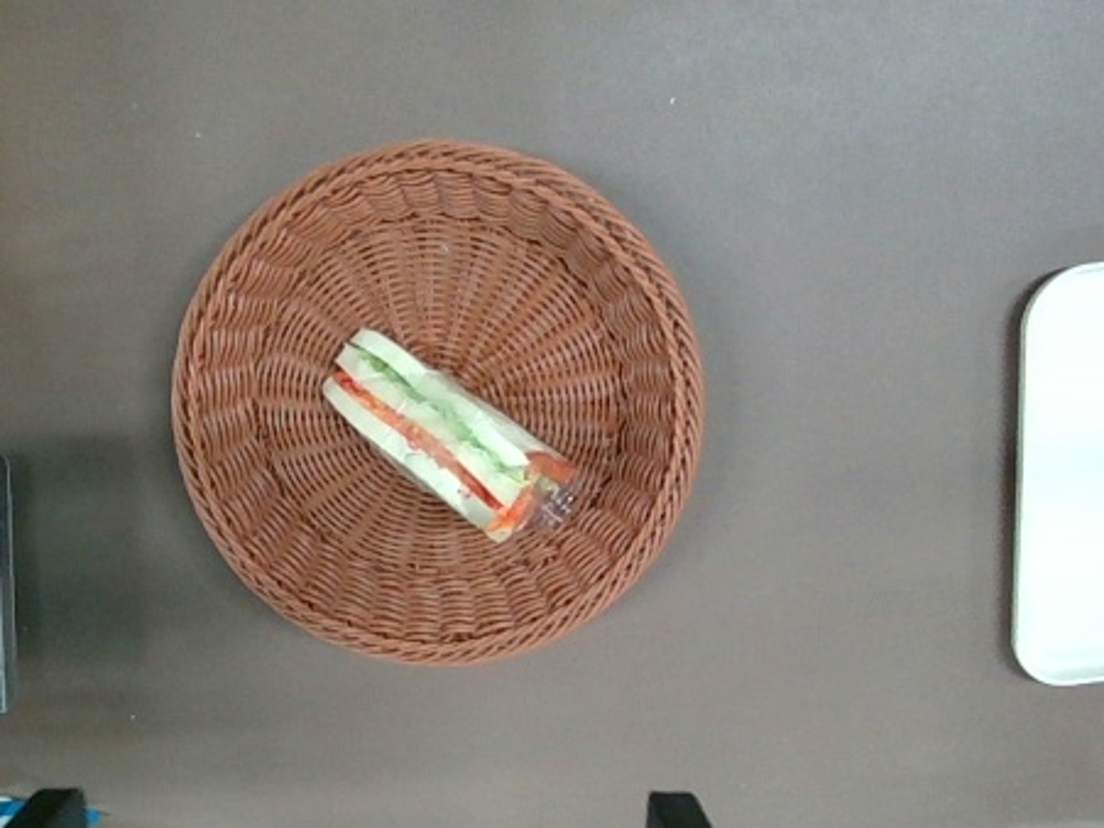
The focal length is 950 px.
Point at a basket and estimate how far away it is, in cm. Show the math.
Pixel: (478, 255)
Edges: (175, 401), (701, 401)
Size in pixels = 701 - 175 = 526 px
True size ≈ 28.9 cm
Distance from the camera = focal length · true size / size in pixels = 950 · 28.9 / 526 = 52.2 cm
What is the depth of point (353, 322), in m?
0.552
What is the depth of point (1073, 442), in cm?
56.6
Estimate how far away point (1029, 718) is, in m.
0.622
